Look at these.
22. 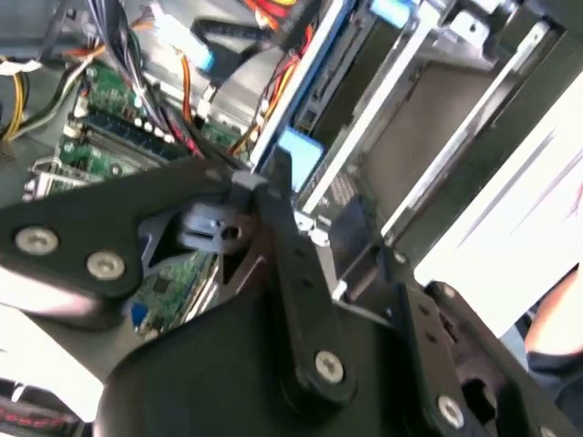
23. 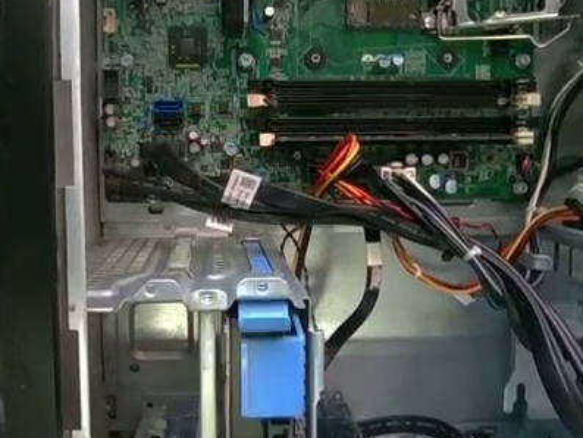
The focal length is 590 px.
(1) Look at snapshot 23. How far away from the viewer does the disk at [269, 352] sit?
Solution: 195 mm
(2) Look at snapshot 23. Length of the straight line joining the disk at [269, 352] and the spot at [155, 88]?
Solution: 177 mm
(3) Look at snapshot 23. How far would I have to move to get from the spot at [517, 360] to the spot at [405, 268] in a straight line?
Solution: 71 mm
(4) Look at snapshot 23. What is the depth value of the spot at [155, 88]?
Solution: 312 mm
